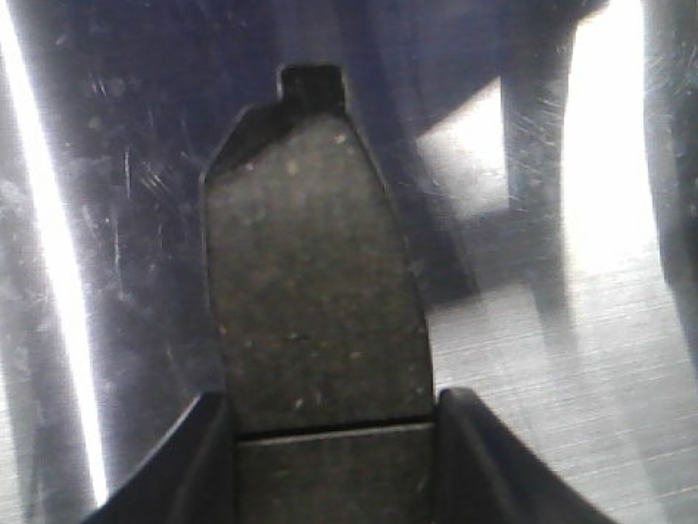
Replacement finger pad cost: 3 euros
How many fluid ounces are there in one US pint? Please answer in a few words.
16 US fluid ounces
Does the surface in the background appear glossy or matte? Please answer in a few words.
It appears glossy.
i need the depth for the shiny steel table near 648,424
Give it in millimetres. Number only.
285
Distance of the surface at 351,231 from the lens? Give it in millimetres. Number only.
113
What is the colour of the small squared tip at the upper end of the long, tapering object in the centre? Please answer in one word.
Black
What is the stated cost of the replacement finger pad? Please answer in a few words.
3 euros
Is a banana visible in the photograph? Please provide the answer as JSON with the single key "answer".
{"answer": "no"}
